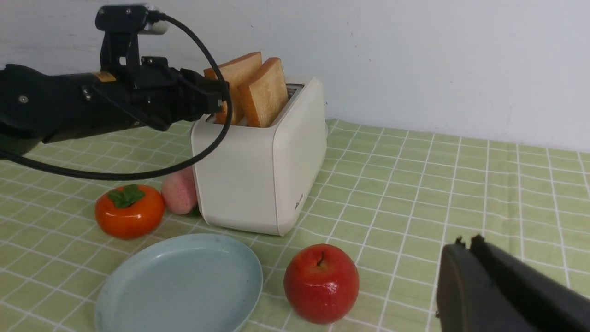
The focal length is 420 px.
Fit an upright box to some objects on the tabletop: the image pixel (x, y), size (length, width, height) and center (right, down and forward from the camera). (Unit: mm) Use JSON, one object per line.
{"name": "red apple", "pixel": [321, 282], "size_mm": [75, 56, 74], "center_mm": [29, 134, 440]}

